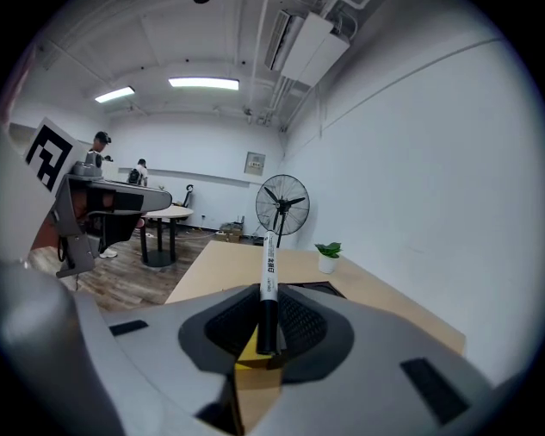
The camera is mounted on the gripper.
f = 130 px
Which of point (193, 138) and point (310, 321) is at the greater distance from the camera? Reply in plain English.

When point (193, 138) and point (310, 321) are compared by camera distance, the farther is point (193, 138).

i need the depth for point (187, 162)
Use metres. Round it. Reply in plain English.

The distance from the camera to point (187, 162) is 2.6 metres.

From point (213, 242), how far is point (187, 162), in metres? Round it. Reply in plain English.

The distance of point (213, 242) from point (187, 162) is about 2.9 metres.

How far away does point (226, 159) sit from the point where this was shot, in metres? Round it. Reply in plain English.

Point (226, 159) has a depth from the camera of 2.8 metres.

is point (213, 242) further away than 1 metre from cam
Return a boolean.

False

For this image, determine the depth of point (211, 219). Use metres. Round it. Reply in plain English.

Judging by eye, point (211, 219) is 3.0 metres from the camera.

